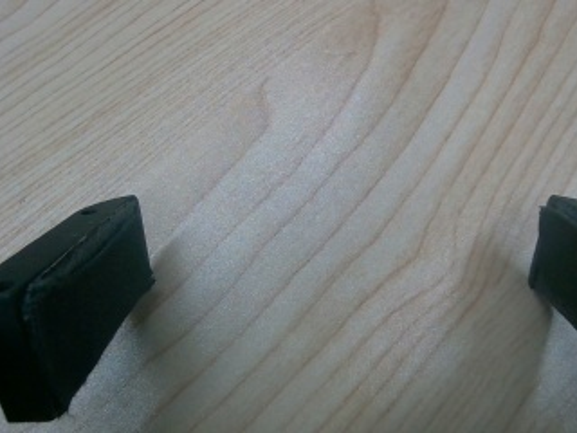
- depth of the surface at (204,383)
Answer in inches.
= 3.5
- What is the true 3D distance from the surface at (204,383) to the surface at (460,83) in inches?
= 4.3
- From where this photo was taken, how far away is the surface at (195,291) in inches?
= 3.8
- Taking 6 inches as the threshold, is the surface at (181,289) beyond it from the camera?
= no
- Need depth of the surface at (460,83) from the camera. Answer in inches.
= 4.6
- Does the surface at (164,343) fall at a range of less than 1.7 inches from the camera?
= no
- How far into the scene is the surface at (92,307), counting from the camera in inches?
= 2.7
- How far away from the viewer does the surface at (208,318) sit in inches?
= 3.7
